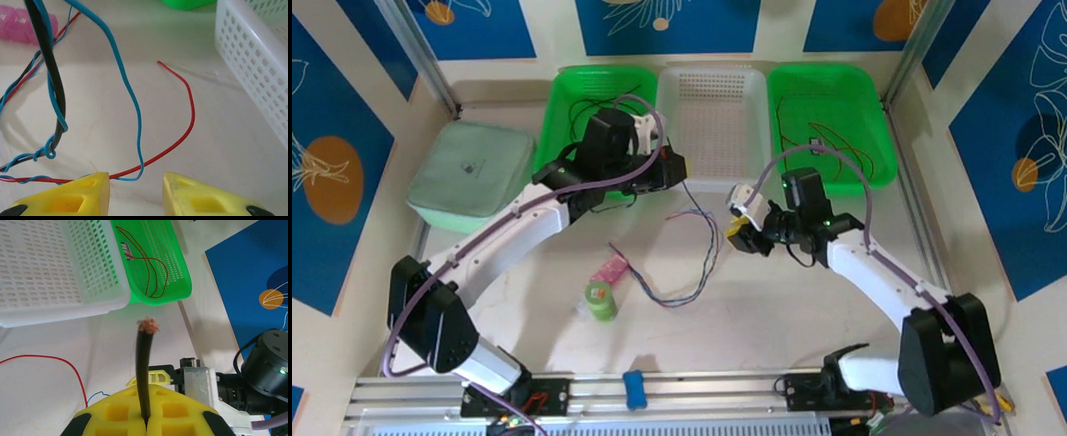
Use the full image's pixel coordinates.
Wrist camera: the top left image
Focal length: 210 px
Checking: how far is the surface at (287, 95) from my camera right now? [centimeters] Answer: Approximately 17.1 centimeters.
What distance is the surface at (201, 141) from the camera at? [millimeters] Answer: Maybe 233 millimeters.
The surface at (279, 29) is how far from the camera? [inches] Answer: Roughly 11.8 inches.
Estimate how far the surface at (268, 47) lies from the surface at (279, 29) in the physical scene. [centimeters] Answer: About 18.3 centimeters apart.
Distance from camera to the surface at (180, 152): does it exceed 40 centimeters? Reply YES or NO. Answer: NO
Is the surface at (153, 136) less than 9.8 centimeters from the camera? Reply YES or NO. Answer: NO
